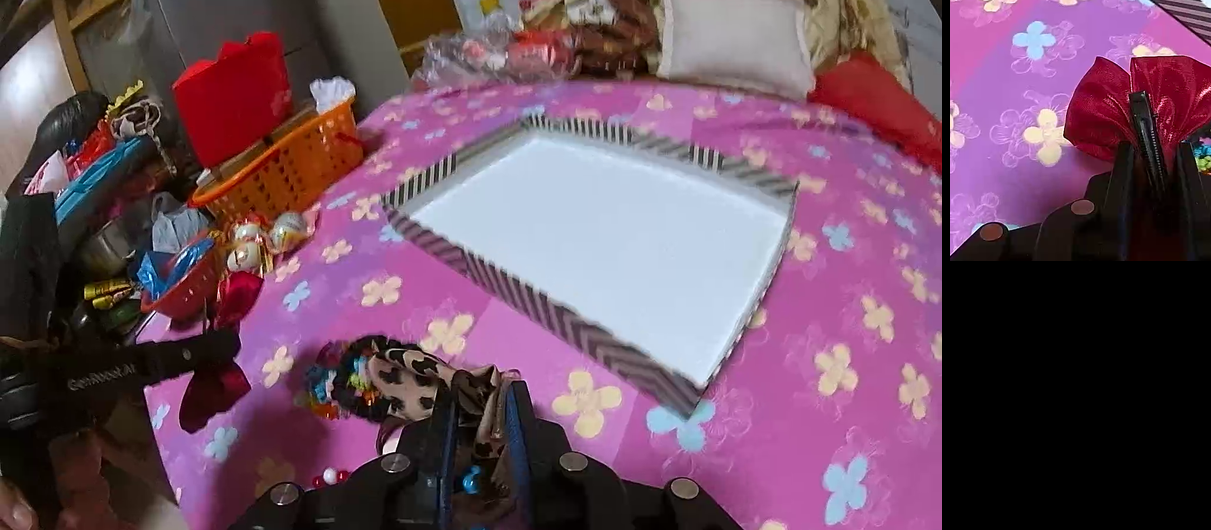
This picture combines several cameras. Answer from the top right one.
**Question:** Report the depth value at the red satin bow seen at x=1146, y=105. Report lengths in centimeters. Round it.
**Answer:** 11 centimeters

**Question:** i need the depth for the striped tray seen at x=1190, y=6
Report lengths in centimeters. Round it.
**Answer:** 24 centimeters

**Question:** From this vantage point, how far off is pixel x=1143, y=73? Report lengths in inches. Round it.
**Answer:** 5 inches

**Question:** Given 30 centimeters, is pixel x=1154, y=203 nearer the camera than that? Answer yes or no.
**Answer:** yes

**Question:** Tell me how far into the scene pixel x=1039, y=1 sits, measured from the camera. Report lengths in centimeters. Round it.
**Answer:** 27 centimeters

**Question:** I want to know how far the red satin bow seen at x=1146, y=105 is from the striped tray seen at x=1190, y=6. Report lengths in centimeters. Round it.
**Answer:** 18 centimeters

